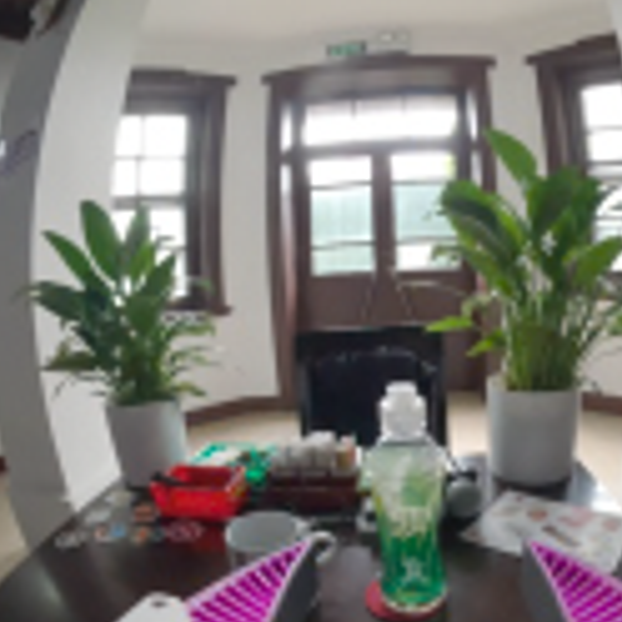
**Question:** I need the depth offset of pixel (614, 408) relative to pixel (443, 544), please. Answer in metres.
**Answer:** about 2.28 m

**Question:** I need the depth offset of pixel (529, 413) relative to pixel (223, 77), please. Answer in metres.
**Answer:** about -2.88 m

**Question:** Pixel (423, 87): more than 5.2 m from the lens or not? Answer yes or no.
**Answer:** no

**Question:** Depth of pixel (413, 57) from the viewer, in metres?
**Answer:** about 3.21 m

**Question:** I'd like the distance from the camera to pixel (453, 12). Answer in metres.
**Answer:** about 2.81 m

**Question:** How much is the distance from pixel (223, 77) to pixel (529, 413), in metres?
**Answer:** about 3.84 m

